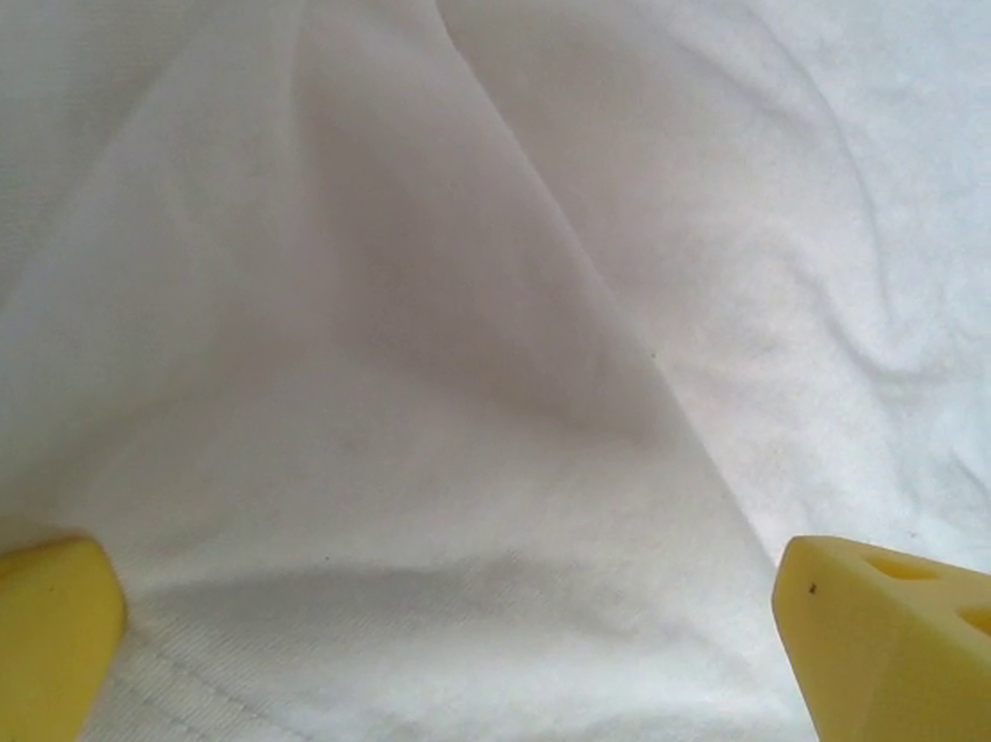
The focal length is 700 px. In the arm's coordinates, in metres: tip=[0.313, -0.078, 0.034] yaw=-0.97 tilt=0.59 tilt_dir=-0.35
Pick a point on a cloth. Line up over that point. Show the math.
Cloth: pixel (443, 269)
Where the gripper would land: (375, 522)
Gap right in the image ≈ 0.012 m
Gap up in the image ≈ 0.039 m
Image right, in the arm's axes = (cos(yaw), sin(yaw)) = (cos(-0.97), sin(-0.97)) = (0.565, -0.825)
Image up, in the arm's axes = (-sin(yaw), cos(yaw)) = (0.825, 0.565)
Move = gap right × image right + gap up × image up = 0.012 × (0.565, -0.825) + 0.039 × (0.825, 0.565) = (0.039, 0.012) m
Target = tip + move = (0.313, -0.078) + (0.039, 0.012) = (0.352, -0.066) m
Length of the move = √(0.039² + 0.012²) = 0.041 m
Lined up before the move (within 0.02 m)? 0.041 ≥ 0.02, so no
